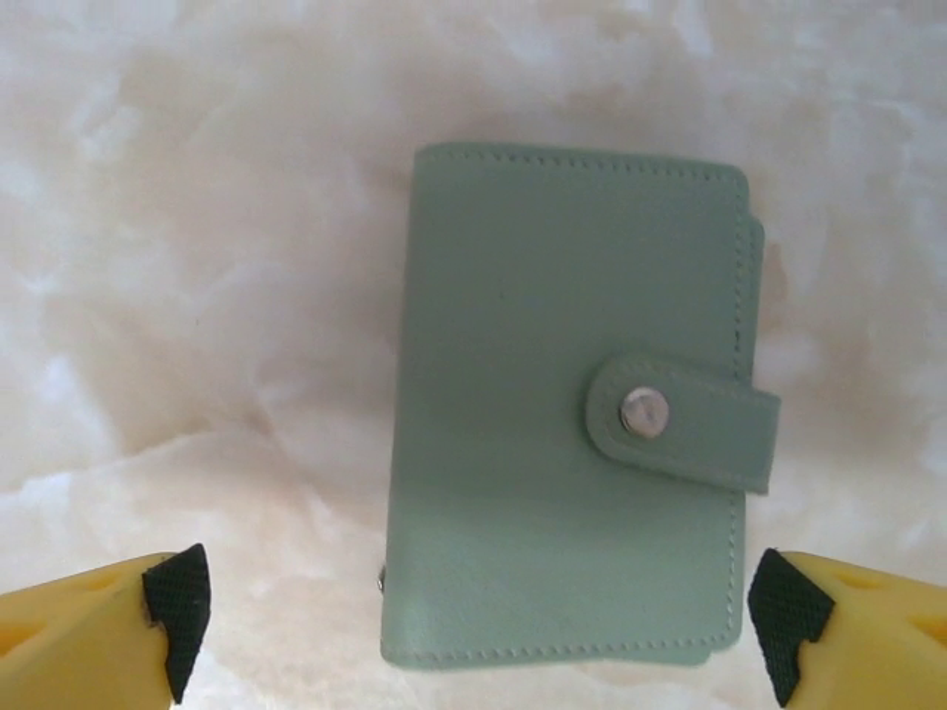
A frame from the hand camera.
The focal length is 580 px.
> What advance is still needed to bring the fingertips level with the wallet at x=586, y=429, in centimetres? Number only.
3.3
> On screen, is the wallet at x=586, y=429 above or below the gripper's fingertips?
above
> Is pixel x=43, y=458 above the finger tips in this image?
yes
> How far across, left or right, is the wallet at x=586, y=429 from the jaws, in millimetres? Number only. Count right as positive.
23
